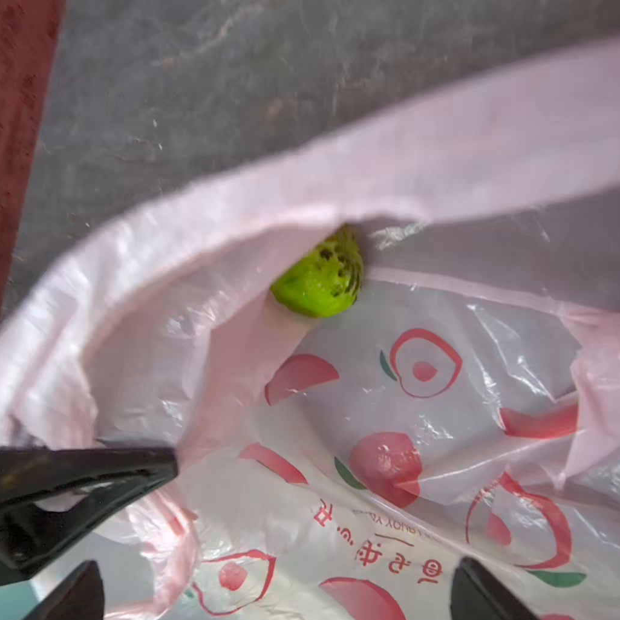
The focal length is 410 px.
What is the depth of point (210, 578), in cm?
22.2
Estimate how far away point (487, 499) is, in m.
0.268
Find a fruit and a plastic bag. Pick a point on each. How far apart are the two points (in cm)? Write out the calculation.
Fruit: at (317, 288), depth ≈ 29.1 cm
Plastic bag: at (575, 399), depth ≈ 25.0 cm
Offset in the image plane ≈ 17.0 cm
Depth offset = 29.1 − 25.0 = 4.1 cm
Total distance = √(offset in the image plane² + depth offset²) = √(17.0² + 4.1²) = 17.5 cm
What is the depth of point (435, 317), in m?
0.295
